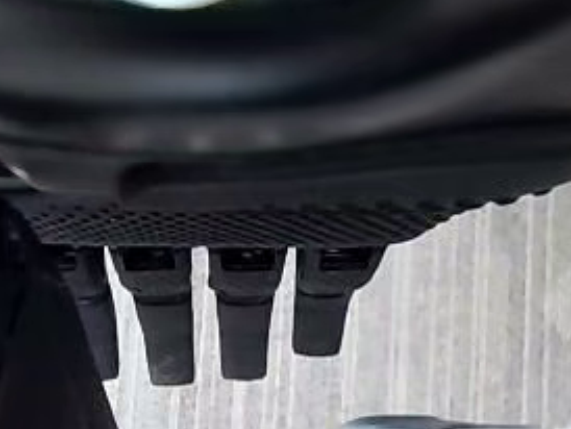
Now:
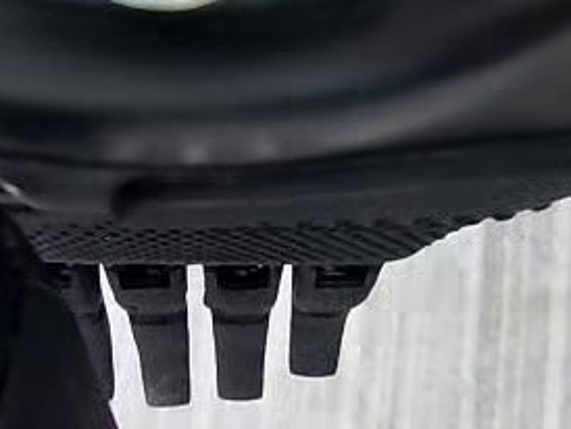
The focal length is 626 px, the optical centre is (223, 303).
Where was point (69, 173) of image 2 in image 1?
on the gripper
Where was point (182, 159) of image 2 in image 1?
on the gripper
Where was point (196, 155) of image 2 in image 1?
on the gripper
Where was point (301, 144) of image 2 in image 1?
on the gripper
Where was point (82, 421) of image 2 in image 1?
on the gripper
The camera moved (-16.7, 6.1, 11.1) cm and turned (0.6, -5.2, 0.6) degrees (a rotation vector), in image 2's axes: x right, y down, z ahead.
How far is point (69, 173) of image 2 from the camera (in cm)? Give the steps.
In image 1: it moves with the camera, so can't triangulate
Depth: about 6.3 cm
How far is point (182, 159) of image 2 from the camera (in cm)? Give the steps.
In image 1: it moves with the camera, so can't triangulate
Depth: about 6.2 cm
